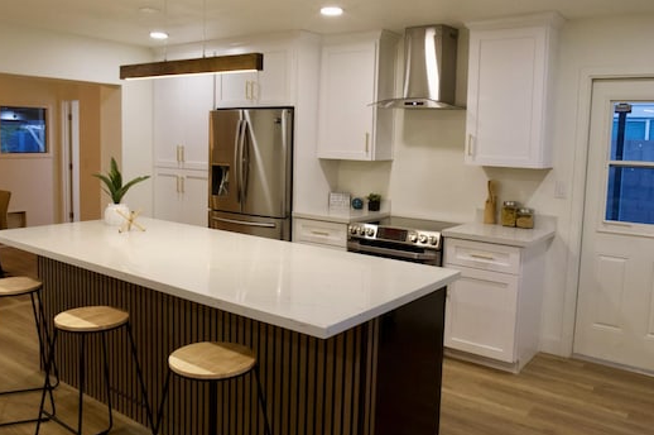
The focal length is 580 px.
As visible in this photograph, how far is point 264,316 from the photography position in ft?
6.57

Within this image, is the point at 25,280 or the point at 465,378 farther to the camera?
the point at 465,378

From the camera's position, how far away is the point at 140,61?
18.4 feet

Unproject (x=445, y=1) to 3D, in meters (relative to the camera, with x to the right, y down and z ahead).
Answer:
(0.73, -1.33, 3.61)

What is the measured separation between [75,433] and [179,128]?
10.7 feet

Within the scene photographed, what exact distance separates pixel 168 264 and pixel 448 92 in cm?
261

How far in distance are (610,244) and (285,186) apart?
243cm

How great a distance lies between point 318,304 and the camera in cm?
209

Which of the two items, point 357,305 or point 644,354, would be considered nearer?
point 357,305

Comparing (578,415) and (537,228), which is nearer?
(578,415)

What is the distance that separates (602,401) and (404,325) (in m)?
1.84

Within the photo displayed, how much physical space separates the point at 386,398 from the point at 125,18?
11.2 feet

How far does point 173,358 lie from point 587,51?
3407 mm

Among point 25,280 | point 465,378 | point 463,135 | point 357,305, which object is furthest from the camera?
point 463,135

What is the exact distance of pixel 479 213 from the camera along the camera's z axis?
449cm

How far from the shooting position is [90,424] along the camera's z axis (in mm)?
3041

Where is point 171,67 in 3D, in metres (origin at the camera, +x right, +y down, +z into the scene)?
(-0.85, -0.82, 3.16)

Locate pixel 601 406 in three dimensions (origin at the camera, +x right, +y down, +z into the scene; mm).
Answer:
(1599, 1099, 3474)

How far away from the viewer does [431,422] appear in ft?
8.95

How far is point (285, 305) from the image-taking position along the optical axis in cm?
207

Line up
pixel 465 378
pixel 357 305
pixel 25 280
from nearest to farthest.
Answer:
1. pixel 357 305
2. pixel 25 280
3. pixel 465 378

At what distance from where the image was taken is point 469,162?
13.8 feet

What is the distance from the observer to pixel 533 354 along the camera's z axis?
4242 millimetres
